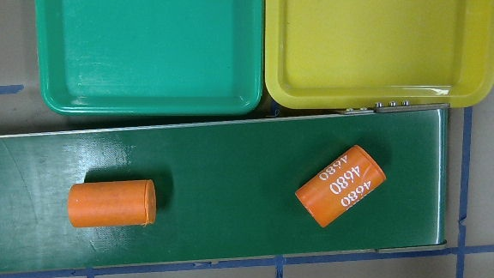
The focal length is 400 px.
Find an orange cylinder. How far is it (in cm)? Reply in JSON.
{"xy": [350, 178], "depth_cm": 40.1}
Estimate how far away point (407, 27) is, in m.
0.47
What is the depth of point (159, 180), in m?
0.43
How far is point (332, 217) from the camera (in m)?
0.41
